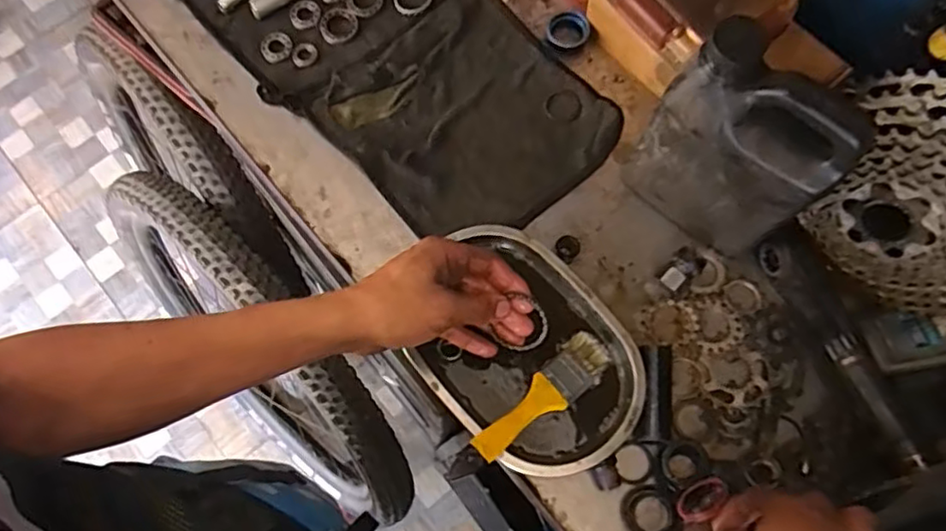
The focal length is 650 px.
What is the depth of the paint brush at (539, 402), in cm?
52.8
